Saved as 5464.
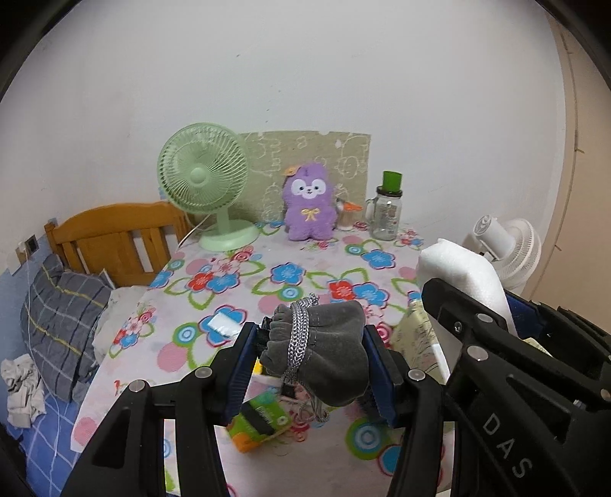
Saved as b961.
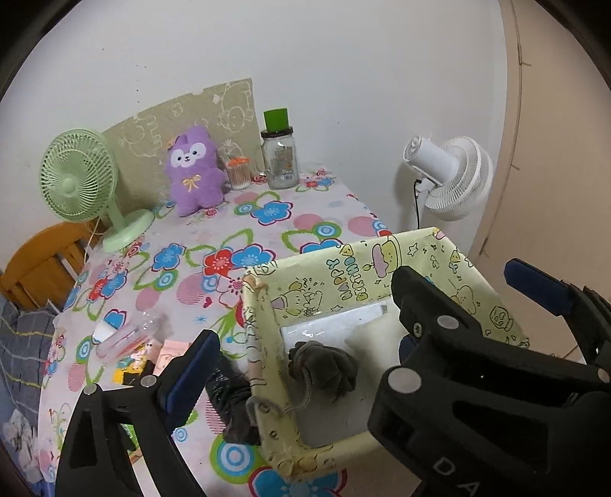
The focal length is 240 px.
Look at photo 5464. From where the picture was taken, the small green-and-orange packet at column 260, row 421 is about 21.8 cm away.
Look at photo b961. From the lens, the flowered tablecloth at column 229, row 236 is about 41.1 cm away.
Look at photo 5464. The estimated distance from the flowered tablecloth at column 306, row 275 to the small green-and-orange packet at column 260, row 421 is 32.1 cm.
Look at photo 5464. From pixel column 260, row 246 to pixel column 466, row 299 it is 56.4 cm.
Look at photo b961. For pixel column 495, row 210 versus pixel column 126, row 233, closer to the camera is pixel column 126, row 233.
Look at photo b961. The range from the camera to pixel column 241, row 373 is 22.6 cm.
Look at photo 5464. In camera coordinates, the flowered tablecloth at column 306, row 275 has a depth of 49.6 cm.
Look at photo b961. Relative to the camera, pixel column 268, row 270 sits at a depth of 19.5 cm.
